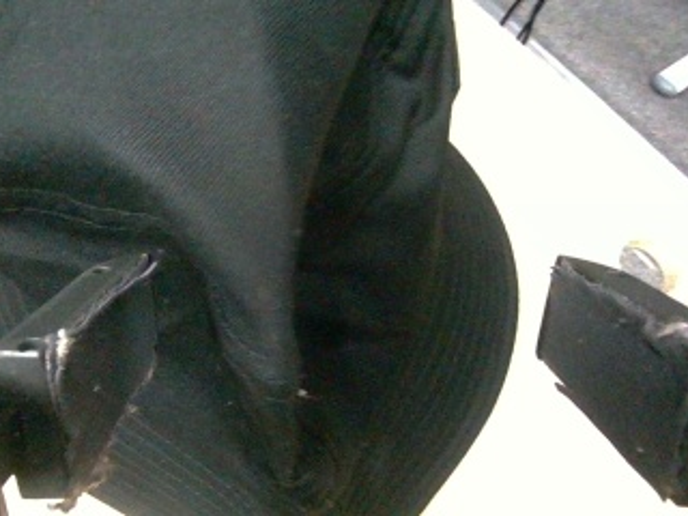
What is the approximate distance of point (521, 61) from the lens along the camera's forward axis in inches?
19.29

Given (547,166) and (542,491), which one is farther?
(547,166)

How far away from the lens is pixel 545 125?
1.517 feet

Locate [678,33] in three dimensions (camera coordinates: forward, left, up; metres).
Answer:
(1.347, -0.896, 0.607)

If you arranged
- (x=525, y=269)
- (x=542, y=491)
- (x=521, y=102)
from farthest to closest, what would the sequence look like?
1. (x=521, y=102)
2. (x=525, y=269)
3. (x=542, y=491)

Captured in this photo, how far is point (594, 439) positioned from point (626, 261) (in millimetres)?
152

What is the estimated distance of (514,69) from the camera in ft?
1.59

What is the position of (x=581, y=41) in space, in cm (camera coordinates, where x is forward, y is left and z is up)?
(130.5, -62.9, 57.7)

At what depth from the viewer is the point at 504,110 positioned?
46.4cm

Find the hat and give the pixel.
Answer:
(222, 183)

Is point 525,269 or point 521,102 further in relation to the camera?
point 521,102

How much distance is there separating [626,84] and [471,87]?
1032 mm

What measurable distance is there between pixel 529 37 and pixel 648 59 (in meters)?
0.31

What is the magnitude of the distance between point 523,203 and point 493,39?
0.620ft

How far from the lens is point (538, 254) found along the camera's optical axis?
41.2 cm

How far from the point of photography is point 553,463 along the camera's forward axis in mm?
349

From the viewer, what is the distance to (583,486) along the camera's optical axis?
345mm

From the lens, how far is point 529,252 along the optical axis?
0.41m
